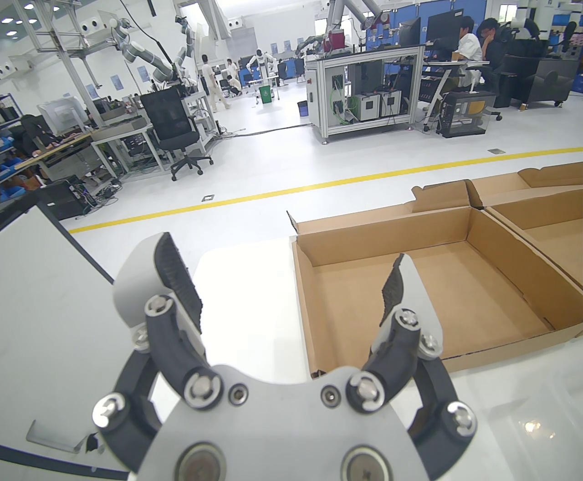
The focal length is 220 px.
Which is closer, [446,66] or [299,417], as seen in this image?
[299,417]

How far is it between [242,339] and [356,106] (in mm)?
3272

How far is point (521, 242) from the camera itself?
0.280 m

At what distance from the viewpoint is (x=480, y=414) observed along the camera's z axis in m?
0.204

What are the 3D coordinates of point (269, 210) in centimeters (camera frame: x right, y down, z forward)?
(-12.8, -28.8, 190.8)

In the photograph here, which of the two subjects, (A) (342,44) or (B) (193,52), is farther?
(B) (193,52)

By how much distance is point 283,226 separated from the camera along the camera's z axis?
1.714m

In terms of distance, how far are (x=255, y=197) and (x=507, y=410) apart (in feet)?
6.820

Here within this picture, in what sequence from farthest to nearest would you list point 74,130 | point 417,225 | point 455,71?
1. point 74,130
2. point 455,71
3. point 417,225

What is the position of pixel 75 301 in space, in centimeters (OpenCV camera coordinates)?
(-44.0, 12.1, 43.2)

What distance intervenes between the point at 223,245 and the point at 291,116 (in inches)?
137.61

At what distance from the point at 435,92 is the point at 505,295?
3413 millimetres

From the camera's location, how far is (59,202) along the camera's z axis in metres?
2.562

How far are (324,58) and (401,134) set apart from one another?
129.7cm

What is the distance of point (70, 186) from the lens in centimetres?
252.4

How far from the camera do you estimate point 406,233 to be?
381 mm

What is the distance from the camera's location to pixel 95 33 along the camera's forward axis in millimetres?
2833

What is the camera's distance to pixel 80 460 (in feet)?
0.974

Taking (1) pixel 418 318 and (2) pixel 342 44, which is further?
(2) pixel 342 44

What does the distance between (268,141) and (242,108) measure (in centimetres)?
251.0

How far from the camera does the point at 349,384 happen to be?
2.32 inches

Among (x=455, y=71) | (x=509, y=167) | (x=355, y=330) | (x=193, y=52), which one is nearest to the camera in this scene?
(x=355, y=330)

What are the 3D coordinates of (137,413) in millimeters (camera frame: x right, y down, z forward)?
(-44, 51, 62)
